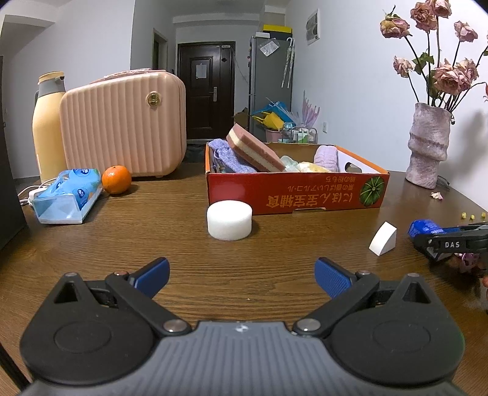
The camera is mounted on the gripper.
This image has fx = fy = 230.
### Poking the white round foam puck so it drifts toward the blue wipes pack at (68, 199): left or right side, as the camera sees it?
right

### If this photo were flipped horizontally, which side of the blue wipes pack would the white round foam puck appear on, left or right?
left

